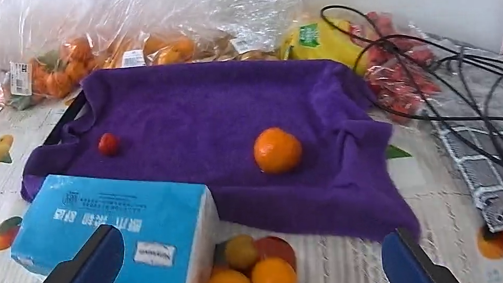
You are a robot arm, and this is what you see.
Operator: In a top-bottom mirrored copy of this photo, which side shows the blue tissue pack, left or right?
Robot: left
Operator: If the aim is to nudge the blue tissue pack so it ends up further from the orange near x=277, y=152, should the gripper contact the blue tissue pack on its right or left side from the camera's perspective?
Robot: right
